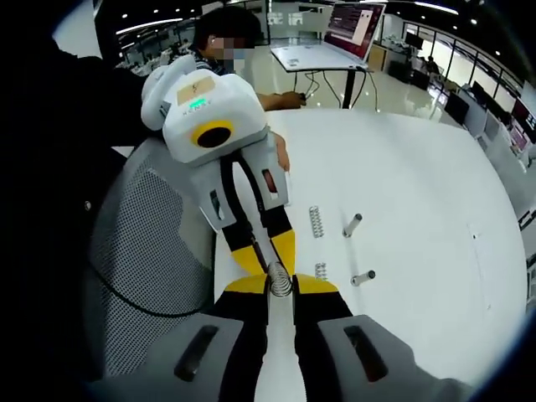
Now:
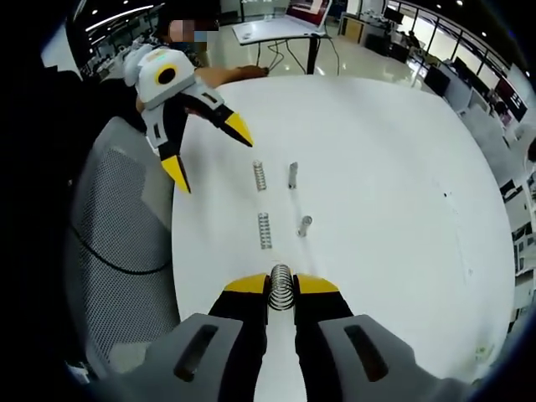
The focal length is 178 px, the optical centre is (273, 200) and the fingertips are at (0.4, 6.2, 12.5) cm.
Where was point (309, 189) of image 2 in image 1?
[363, 238]
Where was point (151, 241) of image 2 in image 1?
[186, 281]
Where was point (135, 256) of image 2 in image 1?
[166, 297]
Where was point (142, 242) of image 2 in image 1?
[176, 282]
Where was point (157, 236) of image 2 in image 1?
[193, 276]
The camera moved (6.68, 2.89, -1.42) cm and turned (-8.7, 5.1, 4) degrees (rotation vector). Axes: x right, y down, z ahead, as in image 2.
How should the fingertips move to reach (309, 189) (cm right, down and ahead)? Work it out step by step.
In image 1: (363, 238)
Lens distortion: too large to triangulate
Depth: about 29.5 cm
Right of the camera = (x - centre x) * depth / focal length = (309 - 273) * 29.5 / 178 = 6.0 cm
Down from the camera = (y - centre y) * depth / focal length = (189 - 200) * 29.5 / 178 = -1.8 cm
From the fingertips = (right, down, depth) - fingertips = (6.0, -1.8, 29.5) - (0.4, 6.2, 12.5) = (5.6, -8.0, 17.0) cm
Is that point where the fingertips would close? no
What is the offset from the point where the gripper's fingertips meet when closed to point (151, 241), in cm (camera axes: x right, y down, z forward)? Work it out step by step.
In image 1: (186, 281)
Lens distortion: too large to triangulate
Depth: about 24.3 cm
Right of the camera: about -20.8 cm
Down from the camera: about 7.0 cm
From the fingertips = (right, down, depth) - fingertips = (-20.8, 7.0, 24.3) - (0.4, 6.2, 12.5) = (-21.2, 0.8, 11.8) cm
Is that point where the fingertips would close? no
